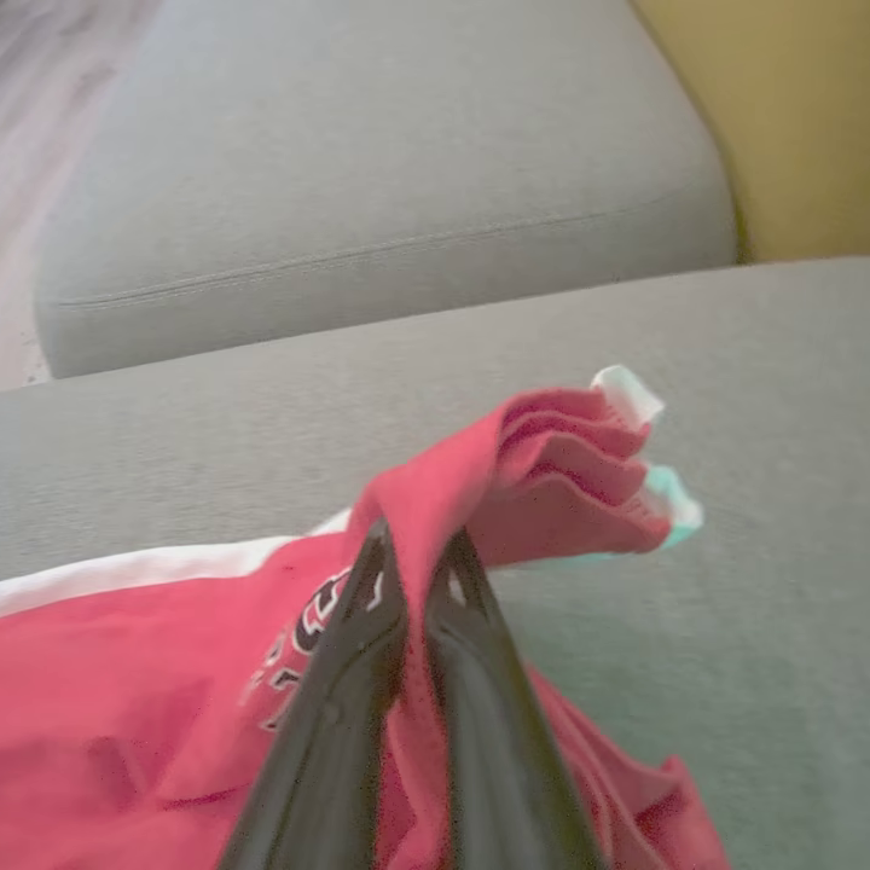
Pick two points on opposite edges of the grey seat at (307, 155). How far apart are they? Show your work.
True size ≈ 50.6 cm
Opposite edges: (61, 197), (682, 92)
Size in the image = √((682 - 61)² + (197 - 92)²) = 630 px
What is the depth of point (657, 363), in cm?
26.4
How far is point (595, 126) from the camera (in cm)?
41.8
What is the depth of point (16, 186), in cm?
131.4
